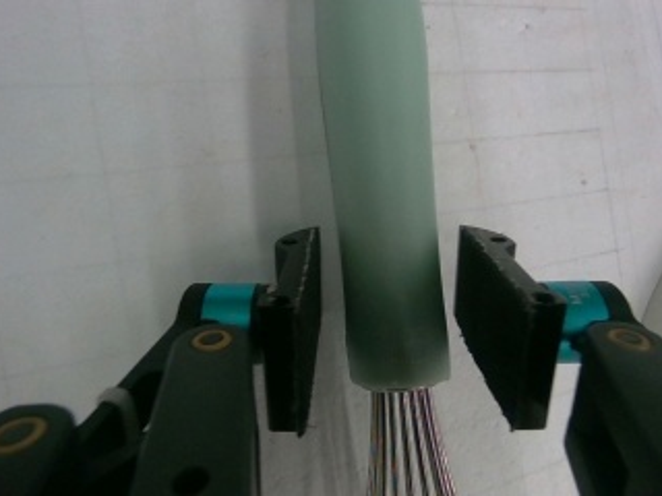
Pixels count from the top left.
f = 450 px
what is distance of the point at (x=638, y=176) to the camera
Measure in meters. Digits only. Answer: 0.144
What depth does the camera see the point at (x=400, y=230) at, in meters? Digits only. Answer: 0.086
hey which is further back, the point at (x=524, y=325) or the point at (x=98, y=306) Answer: point at (x=98, y=306)
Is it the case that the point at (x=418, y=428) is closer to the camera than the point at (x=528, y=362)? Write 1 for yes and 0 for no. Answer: 0
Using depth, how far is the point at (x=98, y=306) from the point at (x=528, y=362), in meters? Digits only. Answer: 0.085
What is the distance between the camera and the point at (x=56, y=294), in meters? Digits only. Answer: 0.095
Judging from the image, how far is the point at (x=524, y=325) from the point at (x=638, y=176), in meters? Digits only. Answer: 0.112
